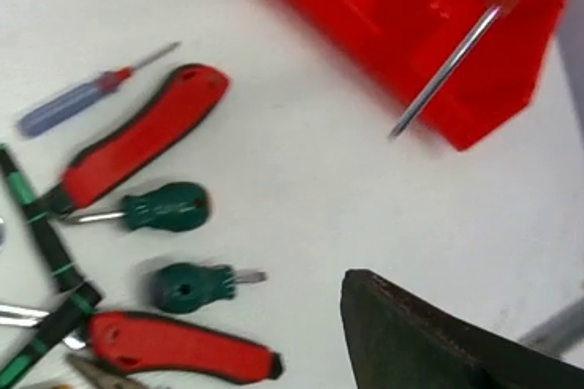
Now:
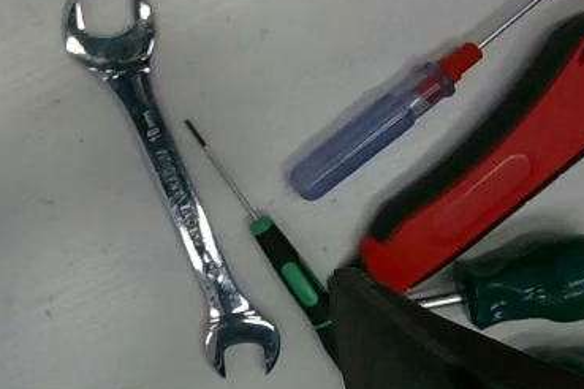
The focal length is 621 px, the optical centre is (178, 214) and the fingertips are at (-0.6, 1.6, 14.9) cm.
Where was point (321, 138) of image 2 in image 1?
[42, 102]
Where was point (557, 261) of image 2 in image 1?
[173, 191]
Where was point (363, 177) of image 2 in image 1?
[66, 133]
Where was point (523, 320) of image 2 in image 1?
[154, 228]
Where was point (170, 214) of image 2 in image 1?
out of view
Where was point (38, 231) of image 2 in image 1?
out of view
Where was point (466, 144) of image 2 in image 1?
[124, 124]
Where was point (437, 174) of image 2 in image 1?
[109, 134]
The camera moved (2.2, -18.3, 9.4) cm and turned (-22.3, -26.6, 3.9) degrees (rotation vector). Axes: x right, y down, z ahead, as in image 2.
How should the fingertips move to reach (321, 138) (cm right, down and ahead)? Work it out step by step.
Same point in image 1: (42, 102)
Lens distortion: small
Without the rotation = (42, 102) rotated by (22.3, 26.6, -3.9) degrees = (323, -186)
Shift in y = -186 - 138 = -324 px
Pixels from centre = -186 - 214 = -400 px
Depth = (focal length * move down - pixels from centre * move ahead) / shift = (621 * (-18.3) - (-400) * 9.4) / (-324) = (-11364.3 - (-3760)) / (-324) = -7604.3 / (-324) = 23.5 cm
Right of the camera = (x - centre x) * depth / focal length = (321 - 178) * 23.5 / 621 = 5.4 cm
Down from the camera = (y - centre y) * depth / focal length = (138 - 214) * 23.5 / 621 = -2.9 cm
Offset = (right, down, depth) - fingertips = (5.4, -2.9, 23.5) - (-0.6, 1.6, 14.9) = (6.0, -4.5, 8.6) cm
Between the fingers? no
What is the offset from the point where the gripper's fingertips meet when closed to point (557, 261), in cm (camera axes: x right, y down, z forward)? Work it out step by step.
Same point in image 1: (173, 191)
Lens distortion: small
Without the rotation = (173, 191) rotated by (22.3, 26.6, -3.9) degrees = (492, -103)
Shift in y = -103 - 261 = -364 px
Pixels from centre = -103 - 214 = -317 px
Depth = (focal length * move down - pixels from centre * move ahead) / shift = (621 * (-18.3) - (-317) * 9.4) / (-364) = (-11364.3 - (-2979.8)) / (-364) = -8384.5 / (-364) = 23.0 cm
Right of the camera ~ 14.2 cm
Down from the camera ~ 1.8 cm
Offset = (right, down, depth) - fingertips = (14.2, 1.8, 23.0) - (-0.6, 1.6, 14.9) = (14.8, 0.2, 8.1) cm
Between the fingers? no
